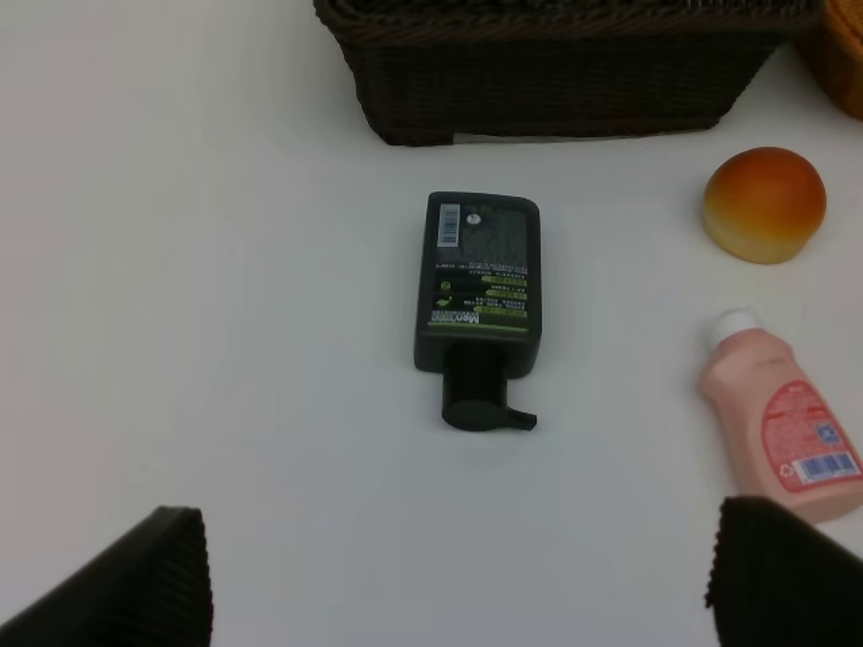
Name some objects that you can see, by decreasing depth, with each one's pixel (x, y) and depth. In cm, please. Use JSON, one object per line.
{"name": "dark brown wicker basket", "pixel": [426, 72], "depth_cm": 47.0}
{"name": "brown bread bun", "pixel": [763, 205], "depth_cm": 46.0}
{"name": "black pump bottle", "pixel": [479, 318], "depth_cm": 40.7}
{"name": "pink bottle", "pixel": [785, 445], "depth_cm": 37.9}

